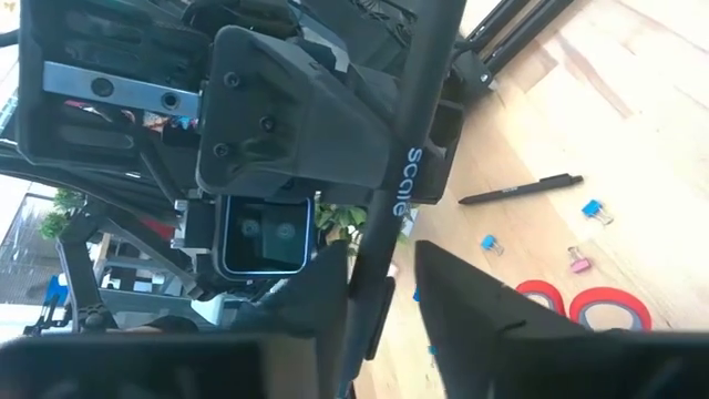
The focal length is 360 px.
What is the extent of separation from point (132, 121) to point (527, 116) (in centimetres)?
41.6

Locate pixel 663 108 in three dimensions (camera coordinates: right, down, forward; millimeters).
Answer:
(277, -81, 320)

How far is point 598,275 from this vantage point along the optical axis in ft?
1.072

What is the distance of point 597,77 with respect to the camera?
371mm

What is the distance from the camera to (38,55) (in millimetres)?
113

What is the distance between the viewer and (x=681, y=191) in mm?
295

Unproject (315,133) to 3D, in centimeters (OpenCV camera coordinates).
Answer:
(-1.2, -2.0, 11.0)

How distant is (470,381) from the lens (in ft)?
0.225

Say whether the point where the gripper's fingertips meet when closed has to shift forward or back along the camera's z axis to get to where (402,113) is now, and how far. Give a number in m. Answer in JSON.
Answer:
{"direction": "back", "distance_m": 0.018}

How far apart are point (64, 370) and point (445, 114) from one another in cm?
19.6

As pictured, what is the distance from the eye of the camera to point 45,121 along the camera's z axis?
119 millimetres

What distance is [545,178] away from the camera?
15.17 inches

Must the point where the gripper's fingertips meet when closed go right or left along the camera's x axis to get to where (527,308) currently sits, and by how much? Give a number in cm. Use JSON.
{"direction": "right", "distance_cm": 2.0}

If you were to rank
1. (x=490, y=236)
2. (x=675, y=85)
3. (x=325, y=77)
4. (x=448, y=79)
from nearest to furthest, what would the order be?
1. (x=325, y=77)
2. (x=675, y=85)
3. (x=490, y=236)
4. (x=448, y=79)

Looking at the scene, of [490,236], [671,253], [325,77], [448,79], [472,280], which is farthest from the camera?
[448,79]

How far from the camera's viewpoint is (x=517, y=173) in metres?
0.417

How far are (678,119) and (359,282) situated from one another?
0.360 meters

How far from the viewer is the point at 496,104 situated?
0.465m

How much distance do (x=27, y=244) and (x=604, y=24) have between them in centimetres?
404.8

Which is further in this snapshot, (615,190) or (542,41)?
(542,41)

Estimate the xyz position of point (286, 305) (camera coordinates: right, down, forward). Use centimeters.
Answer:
(-1.2, 1.9, 6.5)

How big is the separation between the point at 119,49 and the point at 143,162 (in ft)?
0.135

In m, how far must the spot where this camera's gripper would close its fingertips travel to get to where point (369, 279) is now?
0.012

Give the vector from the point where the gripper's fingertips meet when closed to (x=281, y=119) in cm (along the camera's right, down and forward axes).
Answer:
(-3.3, -4.4, 0.7)

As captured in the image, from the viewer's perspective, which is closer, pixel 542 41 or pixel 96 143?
pixel 96 143

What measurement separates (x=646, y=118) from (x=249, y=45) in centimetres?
37.1

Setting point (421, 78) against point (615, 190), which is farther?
point (615, 190)
